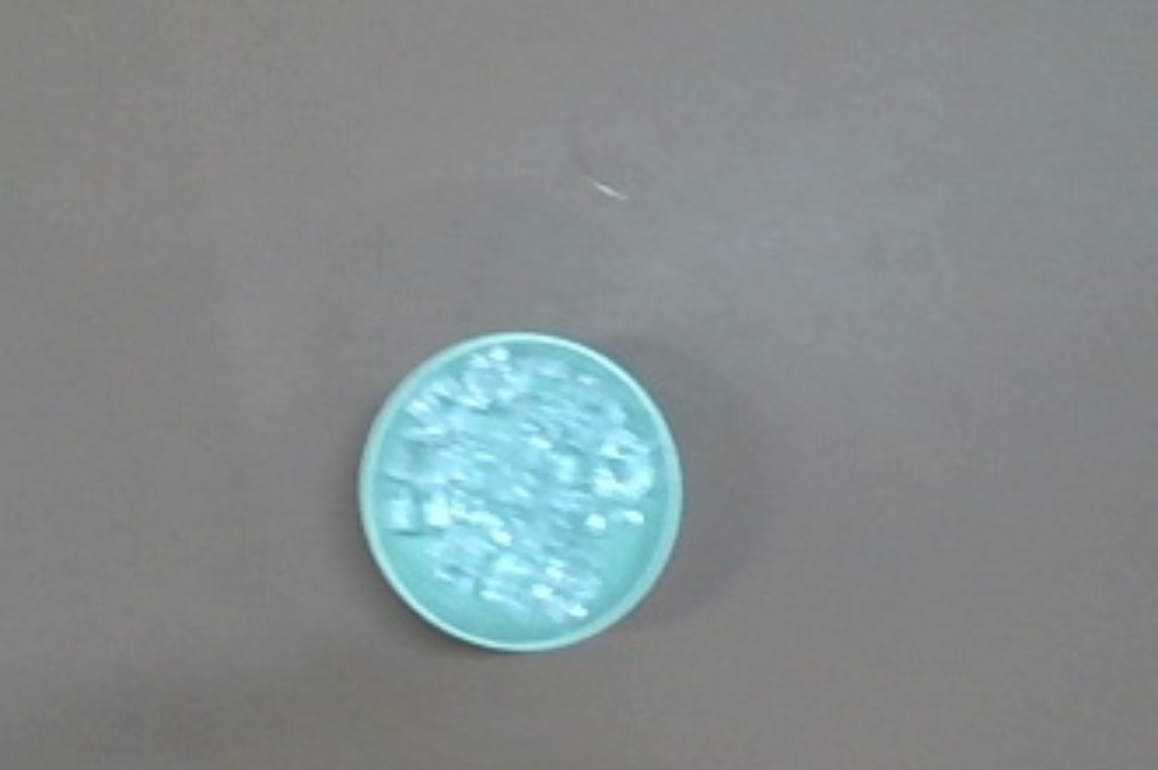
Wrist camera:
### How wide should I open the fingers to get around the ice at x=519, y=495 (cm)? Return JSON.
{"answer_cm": 10.9}

